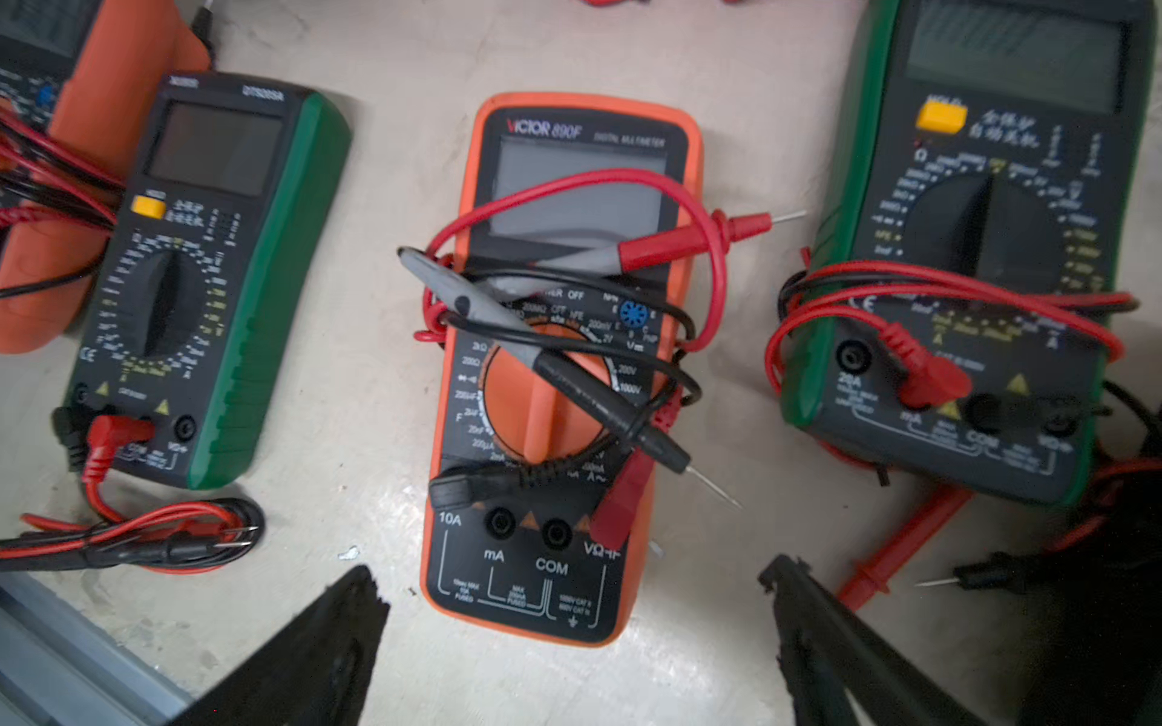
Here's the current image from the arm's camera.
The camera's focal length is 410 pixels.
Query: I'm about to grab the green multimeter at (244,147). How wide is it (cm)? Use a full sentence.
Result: A grasp on the green multimeter at (244,147) requires a jaw opening of about 8.4 cm.
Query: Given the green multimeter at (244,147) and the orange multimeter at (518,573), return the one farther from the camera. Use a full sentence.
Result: Of the green multimeter at (244,147) and the orange multimeter at (518,573), the one sitting further away is the green multimeter.
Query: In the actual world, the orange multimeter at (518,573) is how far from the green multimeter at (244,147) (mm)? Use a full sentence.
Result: The straight-line distance between the orange multimeter at (518,573) and the green multimeter at (244,147) is 206 mm.
